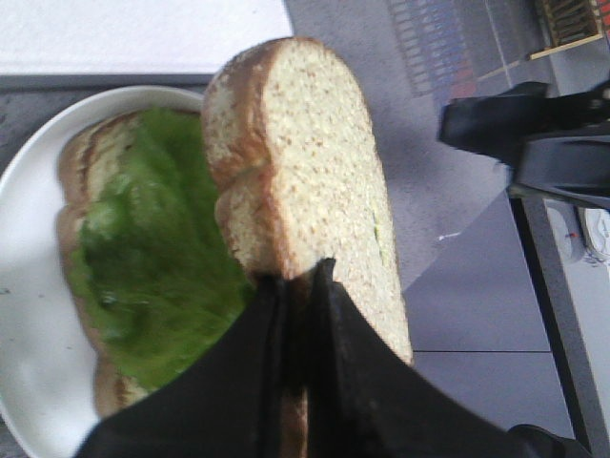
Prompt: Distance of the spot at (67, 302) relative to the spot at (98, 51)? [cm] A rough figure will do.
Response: 11 centimetres

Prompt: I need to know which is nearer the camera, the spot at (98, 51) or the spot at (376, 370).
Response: the spot at (376, 370)

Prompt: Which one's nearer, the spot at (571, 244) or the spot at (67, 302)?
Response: the spot at (67, 302)

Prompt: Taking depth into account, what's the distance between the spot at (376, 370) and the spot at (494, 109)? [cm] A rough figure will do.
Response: 23 centimetres

